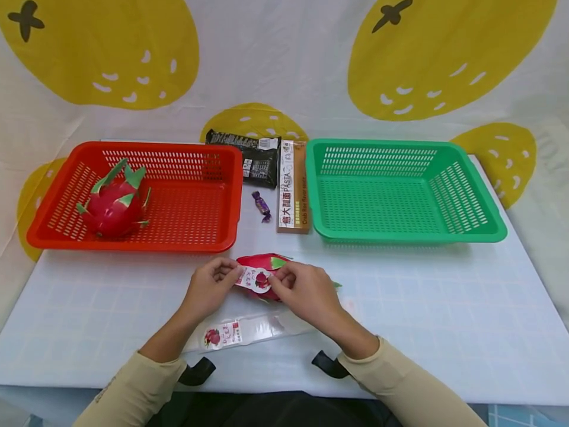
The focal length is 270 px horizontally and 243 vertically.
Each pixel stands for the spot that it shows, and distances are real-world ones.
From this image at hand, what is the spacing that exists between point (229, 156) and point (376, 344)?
0.445m

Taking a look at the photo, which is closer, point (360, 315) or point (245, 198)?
point (360, 315)

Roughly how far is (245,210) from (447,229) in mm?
447

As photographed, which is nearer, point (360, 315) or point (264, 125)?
point (360, 315)

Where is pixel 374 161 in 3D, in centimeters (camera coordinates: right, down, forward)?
(21.1, -13.7, 66.4)

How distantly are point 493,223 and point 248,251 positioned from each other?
0.463 metres

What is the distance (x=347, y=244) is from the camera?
597 millimetres

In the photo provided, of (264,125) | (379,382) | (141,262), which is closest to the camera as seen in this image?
(379,382)

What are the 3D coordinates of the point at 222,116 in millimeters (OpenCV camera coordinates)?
(-153, -267, 669)

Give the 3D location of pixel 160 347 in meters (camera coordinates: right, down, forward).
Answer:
(-0.164, 0.198, 0.352)

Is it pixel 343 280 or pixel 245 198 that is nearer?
pixel 343 280

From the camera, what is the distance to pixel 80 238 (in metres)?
0.515

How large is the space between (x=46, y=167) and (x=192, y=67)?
1.221 feet

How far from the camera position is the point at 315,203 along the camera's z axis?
51.4cm

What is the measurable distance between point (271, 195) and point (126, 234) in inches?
12.88

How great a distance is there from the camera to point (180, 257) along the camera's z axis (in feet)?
1.742

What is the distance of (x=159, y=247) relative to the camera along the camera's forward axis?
1.751ft

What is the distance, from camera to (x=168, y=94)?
0.602 meters

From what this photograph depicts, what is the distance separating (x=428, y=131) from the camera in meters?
0.709

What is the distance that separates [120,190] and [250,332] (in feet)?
1.245

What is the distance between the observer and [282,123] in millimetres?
677

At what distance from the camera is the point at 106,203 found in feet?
1.563

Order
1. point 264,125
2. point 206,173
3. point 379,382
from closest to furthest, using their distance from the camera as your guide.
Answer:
point 379,382 < point 206,173 < point 264,125
